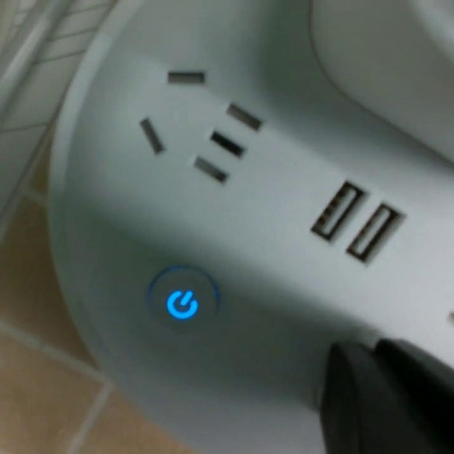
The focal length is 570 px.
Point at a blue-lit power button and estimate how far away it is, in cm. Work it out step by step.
Location: (183, 291)
Edges: (147, 296), (218, 296)
Apparent size = 218 - 147 = 71 px
Real size ~ 1.6 cm
Depth = focal length * real size / apparent size = 570 * 1.6 / 71 = 12.8 cm
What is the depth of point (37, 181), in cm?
15.5
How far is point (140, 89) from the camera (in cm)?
11.8
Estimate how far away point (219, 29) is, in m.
0.113
